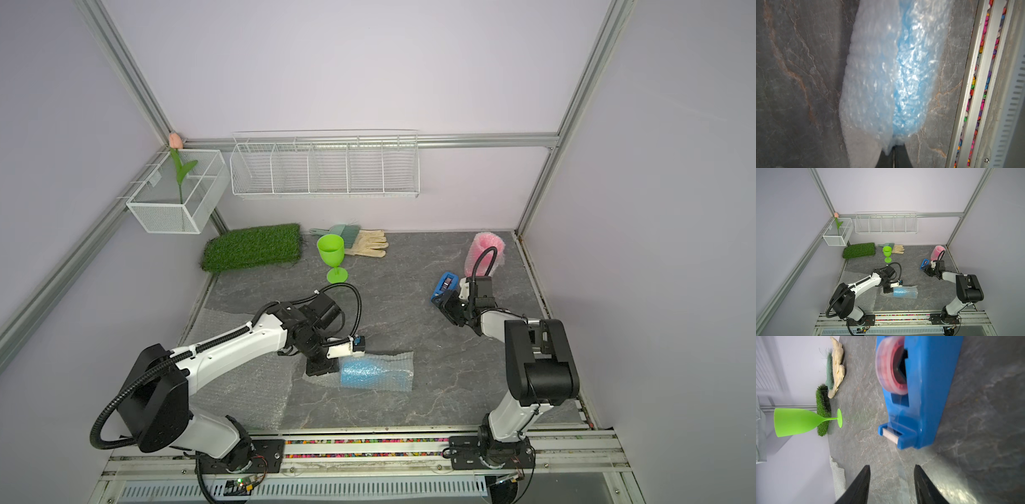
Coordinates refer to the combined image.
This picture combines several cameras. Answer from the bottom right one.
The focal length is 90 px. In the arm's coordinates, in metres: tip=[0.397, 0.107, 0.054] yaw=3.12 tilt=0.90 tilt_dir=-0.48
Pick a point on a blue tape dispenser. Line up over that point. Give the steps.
Blue tape dispenser: at (923, 394)
Where the gripper would land: (916, 456)
Error right in the picture ~ 0.029 m
Error up in the picture ~ 0.069 m
Picture right, in the arm's axes = (cos(yaw), sin(yaw)) = (cos(3.12), sin(3.12)) = (-1.000, 0.022)
Picture up, in the arm's axes = (-sin(yaw), cos(yaw)) = (-0.022, -1.000)
Move = error right * picture right + error up * picture up = 0.029 * (-1.000, 0.022) + 0.069 * (-0.022, -1.000) = (-0.031, -0.068) m
Goal = tip + move = (0.397, 0.107) + (-0.031, -0.068) = (0.366, 0.039) m
Distance to move = sqrt((-0.031)**2 + (-0.068)**2) = 0.075 m
Lined up to begin with (within 0.02 m)? 0.075 >= 0.02, so no
